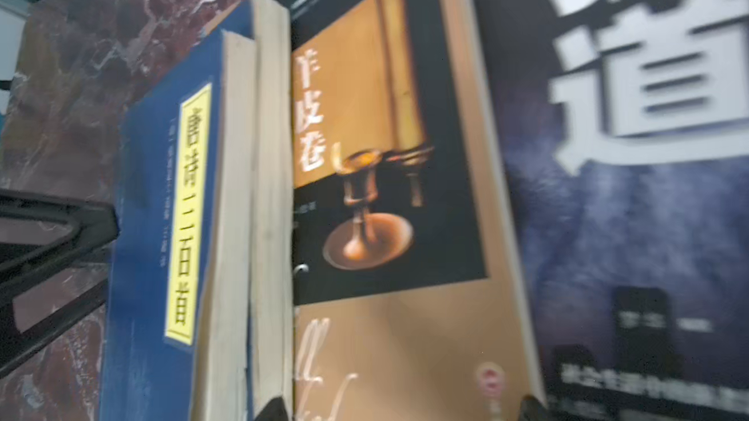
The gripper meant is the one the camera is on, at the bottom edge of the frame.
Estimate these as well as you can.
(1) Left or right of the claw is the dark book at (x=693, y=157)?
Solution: Right.
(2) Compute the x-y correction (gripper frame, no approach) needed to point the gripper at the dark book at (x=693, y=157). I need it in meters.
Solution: Right 0.075 meters, up 0.052 meters.
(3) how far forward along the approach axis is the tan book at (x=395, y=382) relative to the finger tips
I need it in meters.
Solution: ~0.019 meters.
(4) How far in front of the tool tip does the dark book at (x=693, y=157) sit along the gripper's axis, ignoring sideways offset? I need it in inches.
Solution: ~1.2 inches.
